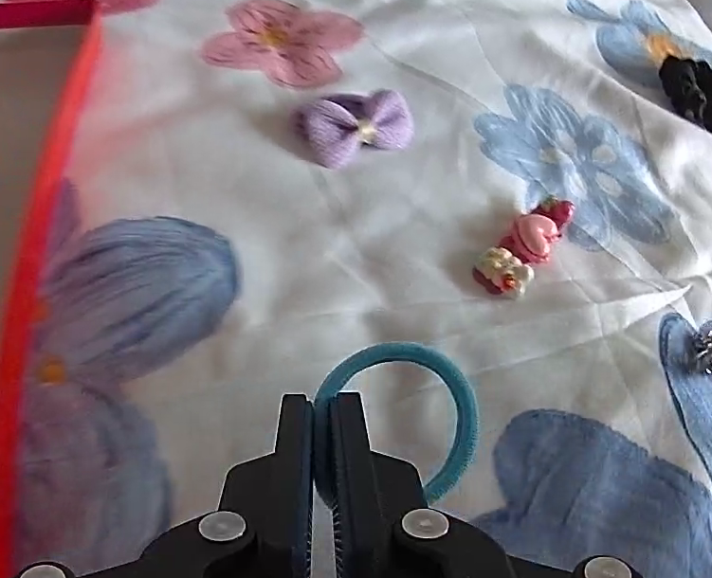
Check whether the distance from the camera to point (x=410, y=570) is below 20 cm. Yes
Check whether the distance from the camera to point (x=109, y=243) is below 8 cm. No
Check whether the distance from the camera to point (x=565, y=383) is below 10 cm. No
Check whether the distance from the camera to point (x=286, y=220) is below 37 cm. Yes
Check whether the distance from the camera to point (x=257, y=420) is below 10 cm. No
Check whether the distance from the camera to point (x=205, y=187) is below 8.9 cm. No
